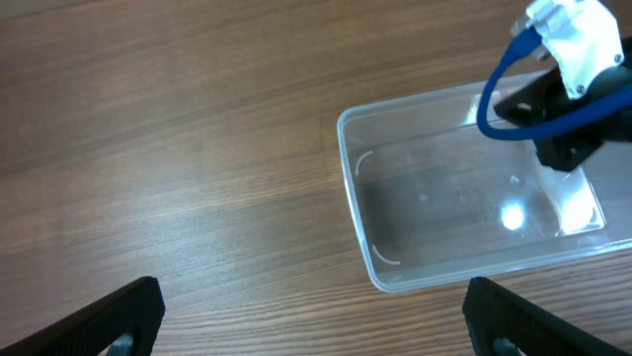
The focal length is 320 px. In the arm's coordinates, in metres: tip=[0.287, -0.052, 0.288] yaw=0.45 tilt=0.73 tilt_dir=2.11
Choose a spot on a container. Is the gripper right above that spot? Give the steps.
Container: pixel (466, 213)
Going straight down, the gripper lands at: (333, 274)
Gap right in the image ≈ 0.165 m
Gap up in the image ≈ 0.075 m
Image right, in the arm's axes = (cos(yaw), sin(yaw)) = (cos(0.45), sin(0.45)) = (0.900, 0.435)
Image up, in the arm's axes = (-sin(yaw), cos(yaw)) = (-0.435, 0.900)
Move = gap right * image right + gap up * image up = 0.165 * (0.900, 0.435) + 0.075 * (-0.435, 0.900) = (0.116, 0.139) m
Goal = tip + move = (0.287, -0.052) + (0.116, 0.139) = (0.403, 0.087) m
Distance to move = sqrt(0.116^2 + 0.139^2) = 0.181 m
Lined up (within 0.02 m)? 0.181 >= 0.02, so no
